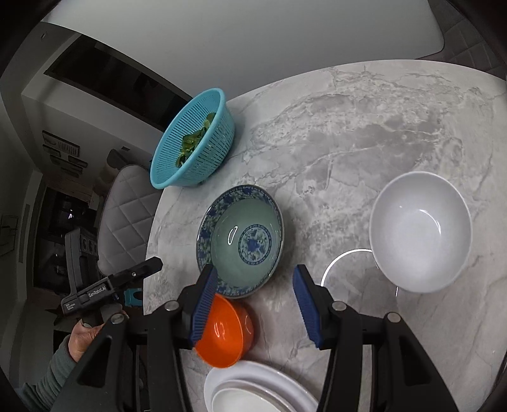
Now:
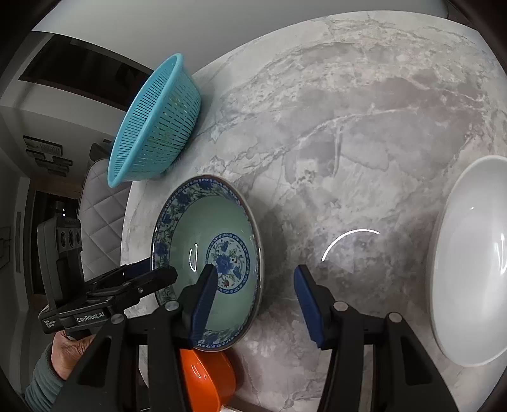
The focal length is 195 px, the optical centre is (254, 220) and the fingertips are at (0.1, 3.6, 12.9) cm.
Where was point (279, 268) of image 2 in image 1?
[290, 246]
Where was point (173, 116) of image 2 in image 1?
[218, 141]
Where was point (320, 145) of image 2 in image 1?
[319, 171]
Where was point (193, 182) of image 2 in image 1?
[238, 188]
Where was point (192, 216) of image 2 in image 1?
[232, 212]
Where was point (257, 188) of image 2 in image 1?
[277, 196]
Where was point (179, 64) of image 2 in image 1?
[223, 101]
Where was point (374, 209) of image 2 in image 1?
[349, 209]
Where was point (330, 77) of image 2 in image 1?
[329, 124]
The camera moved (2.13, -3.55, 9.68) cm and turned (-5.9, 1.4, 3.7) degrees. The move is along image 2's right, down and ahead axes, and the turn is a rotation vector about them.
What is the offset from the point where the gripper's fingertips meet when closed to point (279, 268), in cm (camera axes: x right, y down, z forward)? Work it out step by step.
Same point in image 1: (290, 246)
Lens distortion: small
With the camera's turn undone = (290, 246) rotated by (5.9, -1.4, -3.7) degrees = (286, 224)
Disparity in y = 224 - 268 = -44 px
Pixels from centre = 224 - 220 = 4 px
Depth = (focal length · move down - pixels from centre · move ahead) / disparity = (195 · (-3.55) - 4 · 9.68) / (-44) = (-692.25 - 38.72) / (-44) = -730.97 / (-44) = 16.6 cm
Right of the camera = (x - centre x) · depth / focal length = (279 - 254) · 16.6 / 195 = 2.1 cm
Down from the camera = (y - centre y) · depth / focal length = (268 - 220) · 16.6 / 195 = 4.1 cm
Offset = (right, down, depth) - fingertips = (2.1, 4.1, 16.6) - (0.1, 3.6, 12.9) = (2.0, 0.5, 3.7) cm
If I closed now, would that point be between the fingertips? no
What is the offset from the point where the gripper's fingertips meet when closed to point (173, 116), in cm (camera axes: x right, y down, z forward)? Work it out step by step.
Same point in image 1: (218, 141)
Lens distortion: too large to triangulate
Estimated depth ≈ 21.1 cm
Right of the camera ≈ -10.5 cm
Down from the camera ≈ -13.6 cm
Offset = (right, down, depth) - fingertips = (-10.5, -13.6, 21.1) - (0.1, 3.6, 12.9) = (-10.6, -17.2, 8.2) cm
If I closed now, would that point be between the fingertips? no
